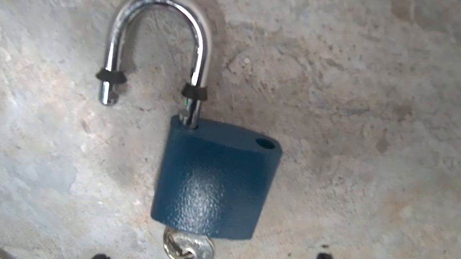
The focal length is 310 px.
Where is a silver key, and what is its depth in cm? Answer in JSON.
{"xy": [188, 250], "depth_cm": 12.6}
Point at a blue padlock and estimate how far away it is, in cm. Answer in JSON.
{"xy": [212, 183], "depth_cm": 9.8}
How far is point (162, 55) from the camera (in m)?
0.099
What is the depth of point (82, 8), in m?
0.092
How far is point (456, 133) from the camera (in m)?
0.116
